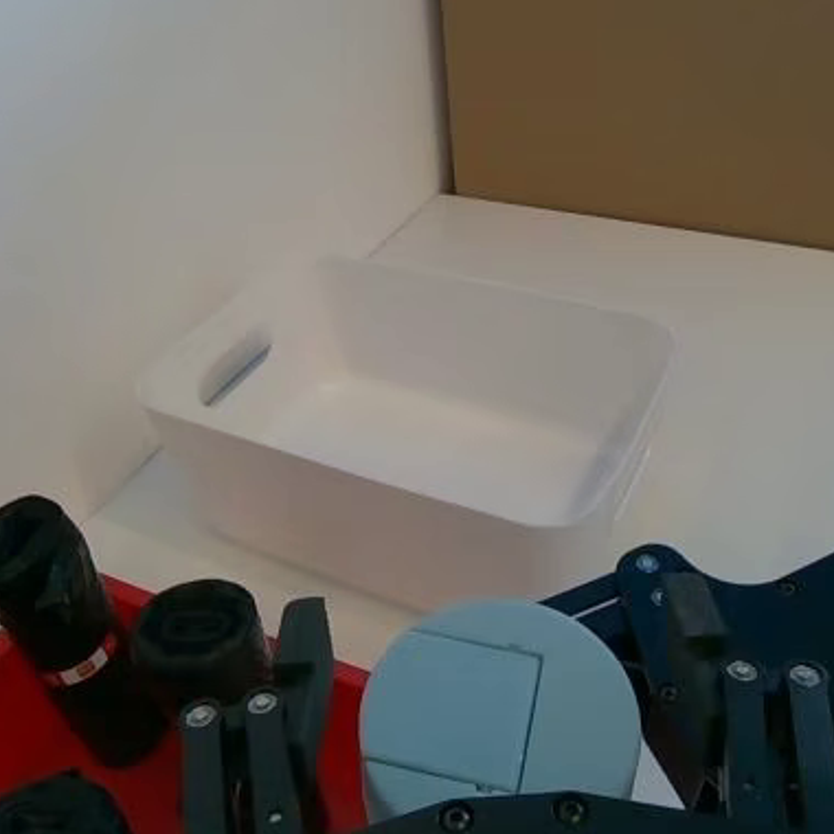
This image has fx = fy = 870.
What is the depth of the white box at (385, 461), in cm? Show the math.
Physical span ≈ 22.1 cm
Edge pixels: (358, 585), (428, 272)
Span in pixels = √((428 - 358)² + (585 - 272)²) = 321 px
Distance = focal length × physical span / span in pixels = 870 × 22.1 / 321 = 59.9 cm
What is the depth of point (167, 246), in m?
0.624
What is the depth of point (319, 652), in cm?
16.5
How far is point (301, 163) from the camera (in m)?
0.753
